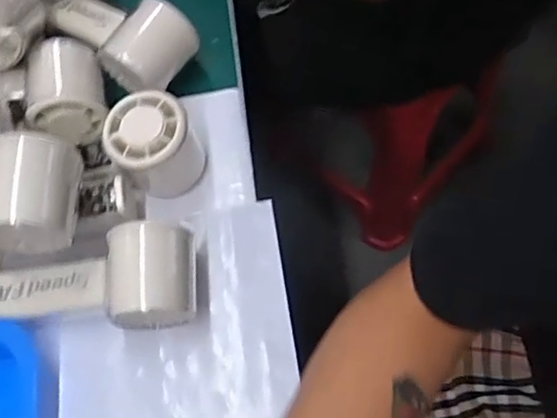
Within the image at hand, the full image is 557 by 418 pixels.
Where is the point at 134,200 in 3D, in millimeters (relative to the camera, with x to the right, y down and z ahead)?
(-106, -7, 435)

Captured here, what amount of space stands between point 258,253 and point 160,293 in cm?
8.5

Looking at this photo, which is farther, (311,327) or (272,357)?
(311,327)

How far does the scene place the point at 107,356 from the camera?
384 millimetres

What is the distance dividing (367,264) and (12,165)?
0.913 m

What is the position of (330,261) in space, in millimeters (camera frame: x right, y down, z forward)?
(104, 105, 1175)

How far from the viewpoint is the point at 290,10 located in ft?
2.192

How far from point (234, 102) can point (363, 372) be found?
9.38 inches

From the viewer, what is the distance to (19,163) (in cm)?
33.8

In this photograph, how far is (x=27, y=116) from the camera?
421 millimetres

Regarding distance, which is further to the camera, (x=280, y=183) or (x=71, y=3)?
(x=280, y=183)

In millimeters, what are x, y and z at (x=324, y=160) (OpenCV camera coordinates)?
(87, -92, 1120)

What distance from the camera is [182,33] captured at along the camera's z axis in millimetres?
441

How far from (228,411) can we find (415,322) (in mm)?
135

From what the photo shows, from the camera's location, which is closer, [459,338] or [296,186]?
[459,338]

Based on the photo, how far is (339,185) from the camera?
114.2 centimetres

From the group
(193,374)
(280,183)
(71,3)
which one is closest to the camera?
(193,374)

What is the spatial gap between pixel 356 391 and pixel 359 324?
0.037 metres

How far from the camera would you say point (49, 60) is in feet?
1.399

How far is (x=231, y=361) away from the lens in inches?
15.21

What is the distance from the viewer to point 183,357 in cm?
38.7

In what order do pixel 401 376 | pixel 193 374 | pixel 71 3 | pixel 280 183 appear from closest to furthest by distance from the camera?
pixel 401 376
pixel 193 374
pixel 71 3
pixel 280 183

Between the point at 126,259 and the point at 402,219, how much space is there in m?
0.864
